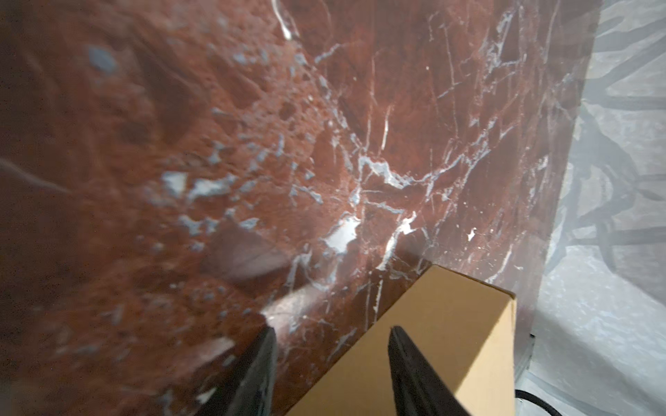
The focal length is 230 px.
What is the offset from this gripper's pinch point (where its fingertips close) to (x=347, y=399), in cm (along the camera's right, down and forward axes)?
(0.8, 3.3, 1.4)

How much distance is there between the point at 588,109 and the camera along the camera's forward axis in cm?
45.3

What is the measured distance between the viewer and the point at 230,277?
3.26 inches

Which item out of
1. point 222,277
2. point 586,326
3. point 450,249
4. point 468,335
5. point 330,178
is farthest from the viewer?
point 586,326

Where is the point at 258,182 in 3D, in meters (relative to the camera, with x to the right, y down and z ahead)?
(-0.026, -0.008, 0.083)

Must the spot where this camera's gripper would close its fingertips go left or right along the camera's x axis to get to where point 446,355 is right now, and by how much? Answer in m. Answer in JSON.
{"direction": "right", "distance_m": 0.057}

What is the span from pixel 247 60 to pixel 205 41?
0.012 metres

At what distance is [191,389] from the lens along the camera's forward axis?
81 mm

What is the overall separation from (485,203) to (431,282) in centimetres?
10.8

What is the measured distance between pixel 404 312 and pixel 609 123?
59.3 centimetres

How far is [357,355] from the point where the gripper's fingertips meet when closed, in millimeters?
43

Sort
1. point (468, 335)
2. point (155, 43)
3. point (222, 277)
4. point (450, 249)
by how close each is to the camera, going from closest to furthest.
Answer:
1. point (155, 43)
2. point (222, 277)
3. point (468, 335)
4. point (450, 249)

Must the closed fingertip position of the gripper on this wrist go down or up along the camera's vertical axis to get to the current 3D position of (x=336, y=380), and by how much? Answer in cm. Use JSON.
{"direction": "down", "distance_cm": 3.1}

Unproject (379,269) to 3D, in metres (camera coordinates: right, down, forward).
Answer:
(0.028, 0.034, 0.136)

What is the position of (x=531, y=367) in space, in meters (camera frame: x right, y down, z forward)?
(0.480, 0.360, 0.560)

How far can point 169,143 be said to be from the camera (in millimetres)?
66

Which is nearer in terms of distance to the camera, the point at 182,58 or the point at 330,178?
the point at 182,58

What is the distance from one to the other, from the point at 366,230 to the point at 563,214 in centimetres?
59.9

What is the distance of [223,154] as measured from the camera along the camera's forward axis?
0.075 meters

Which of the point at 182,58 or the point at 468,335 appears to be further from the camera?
the point at 468,335

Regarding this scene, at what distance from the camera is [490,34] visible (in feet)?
0.559

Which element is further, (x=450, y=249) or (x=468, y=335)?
(x=450, y=249)

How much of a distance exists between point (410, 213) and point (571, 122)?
47.1 centimetres

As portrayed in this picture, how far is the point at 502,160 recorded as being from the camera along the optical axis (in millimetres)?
229

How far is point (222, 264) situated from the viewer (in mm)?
80

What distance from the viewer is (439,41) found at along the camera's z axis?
0.441ft

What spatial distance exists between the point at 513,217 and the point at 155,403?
1.156ft
